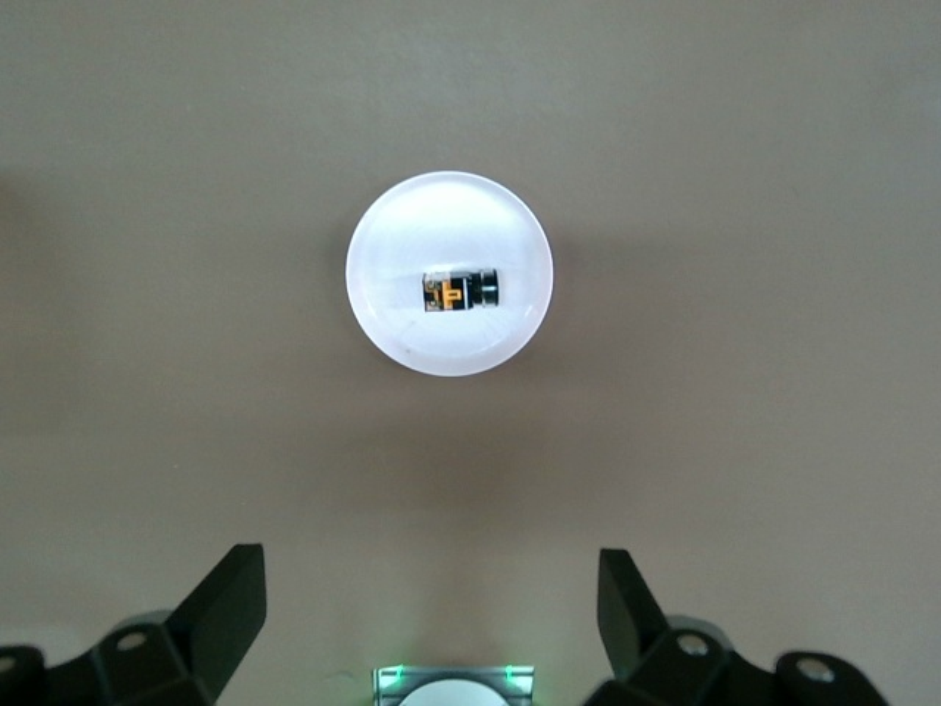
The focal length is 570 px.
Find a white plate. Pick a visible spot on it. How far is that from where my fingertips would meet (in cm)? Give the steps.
Where the fingertips would meet: at (436, 562), depth ≈ 16.4 cm
White plate: at (443, 221), depth ≈ 50.8 cm
Ahead = object depth − fingertip depth = 50.8 − 16.4 = 34.4 cm
Right of the fingertips ≈ -1.7 cm
Down from the fingertips ≈ -17.9 cm
Distance = √(ahead² + right² + down²) = √(34.4² + (-1.7)² + (-17.9)²) = 38.8 cm
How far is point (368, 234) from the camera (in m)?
0.506
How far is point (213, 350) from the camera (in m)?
0.546
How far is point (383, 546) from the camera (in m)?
0.621
